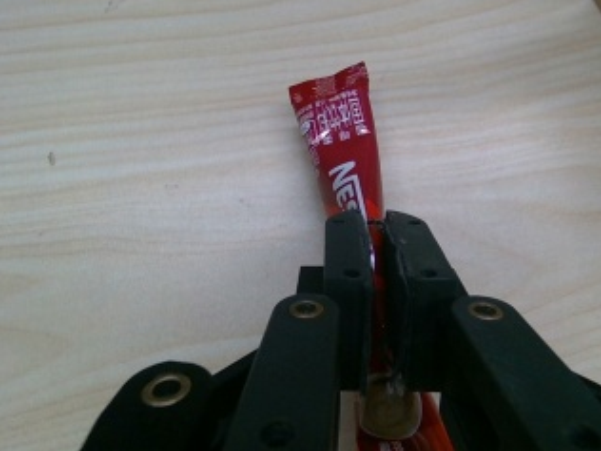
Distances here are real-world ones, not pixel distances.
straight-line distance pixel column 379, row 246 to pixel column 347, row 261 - 1.8 cm.
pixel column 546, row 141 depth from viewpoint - 14.0 cm.
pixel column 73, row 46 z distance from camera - 17.4 cm.
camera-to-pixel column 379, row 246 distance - 9.6 cm.
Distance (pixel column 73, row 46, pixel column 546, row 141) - 18.7 cm.
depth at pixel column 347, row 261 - 8.1 cm.
